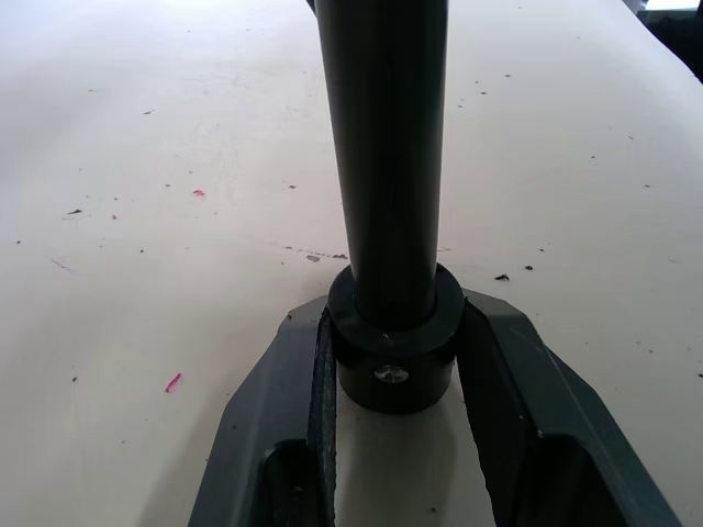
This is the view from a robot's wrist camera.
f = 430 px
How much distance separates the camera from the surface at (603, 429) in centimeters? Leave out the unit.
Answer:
6.1
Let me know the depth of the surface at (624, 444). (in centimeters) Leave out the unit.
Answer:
6.0
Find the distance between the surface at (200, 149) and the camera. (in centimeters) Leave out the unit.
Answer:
18.0
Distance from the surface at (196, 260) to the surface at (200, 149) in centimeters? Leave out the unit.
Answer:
6.6
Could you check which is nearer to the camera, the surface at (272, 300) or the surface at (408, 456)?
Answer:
surface at (408, 456)
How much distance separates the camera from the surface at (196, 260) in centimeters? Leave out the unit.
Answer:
13.6
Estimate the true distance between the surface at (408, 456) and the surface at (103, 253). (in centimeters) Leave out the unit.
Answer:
11.4
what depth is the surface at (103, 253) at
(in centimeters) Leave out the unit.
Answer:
14.1
